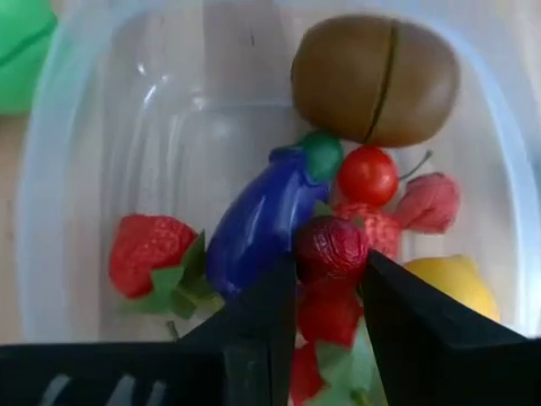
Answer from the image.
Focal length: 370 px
- Drag the yellow lemon at <448, 272> horizontally toward the nearest side edge of the frame. Which of its sides is at the front, right or left?
A. left B. right
- B.
- If objects were handed over in order from the top of the image to the bottom, which of the small dark red round fruit at <367, 181> or the yellow lemon at <448, 272> would be handed over last?
A. the yellow lemon B. the small dark red round fruit
- A.
- If you stood beside the camera facing the same way as the lens, which side is the small dark red round fruit at <367, 181> on, left or right?
A. left B. right
- B.
